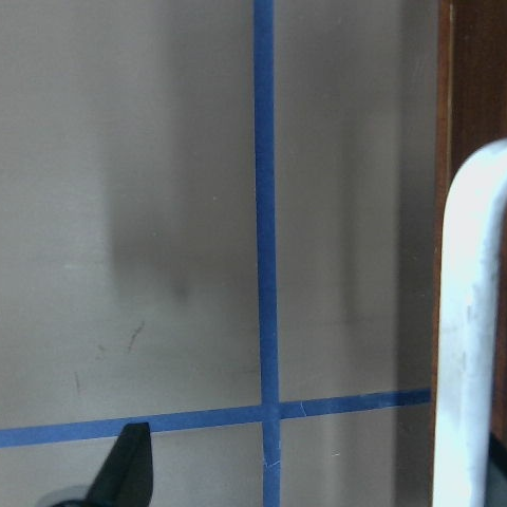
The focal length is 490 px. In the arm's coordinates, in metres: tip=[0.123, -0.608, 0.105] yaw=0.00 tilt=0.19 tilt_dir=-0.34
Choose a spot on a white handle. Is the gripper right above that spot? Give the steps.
White handle: pixel (482, 187)
Going straight down, the gripper lands at: (247, 330)
Offset right in the picture ≈ 0.044 m
Offset up in the picture ≈ 0.079 m
Picture right, in the arm's axes = (cos(yaw), sin(yaw)) = (cos(0.00), sin(0.00)) = (1.000, 0.000)
Picture up, in the arm's axes = (-sin(yaw), cos(yaw)) = (0.000, 1.000)
Move = offset right × picture right + offset up × picture up = 0.044 × (1.000, 0.000) + 0.079 × (0.000, 1.000) = (0.044, 0.079) m
Target = tip + move = (0.123, -0.608) + (0.044, 0.079) = (0.167, -0.529) m
Distance to move = √(0.044² + 0.079²) = 0.090 m
Lined up (within 0.02 m)? 0.090 ≥ 0.02, so no
